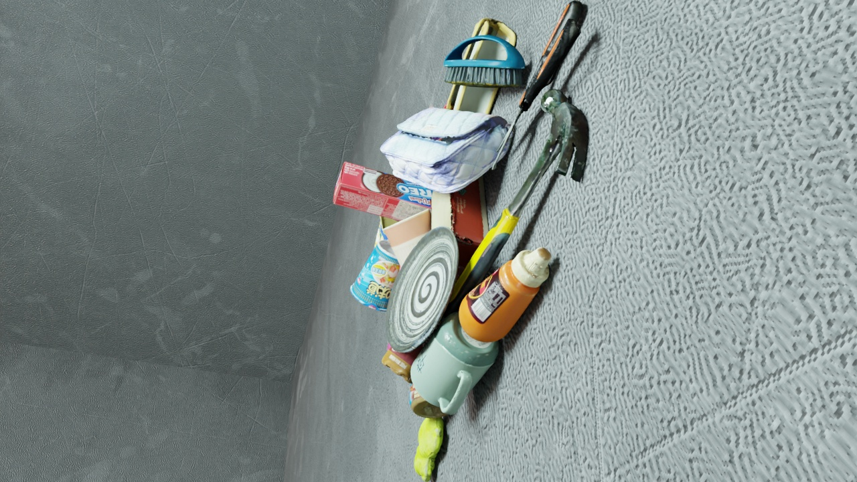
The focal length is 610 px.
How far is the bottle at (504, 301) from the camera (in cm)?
69.9
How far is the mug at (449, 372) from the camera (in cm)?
76.8
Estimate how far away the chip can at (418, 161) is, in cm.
114.0
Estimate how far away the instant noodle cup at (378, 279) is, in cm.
115.7
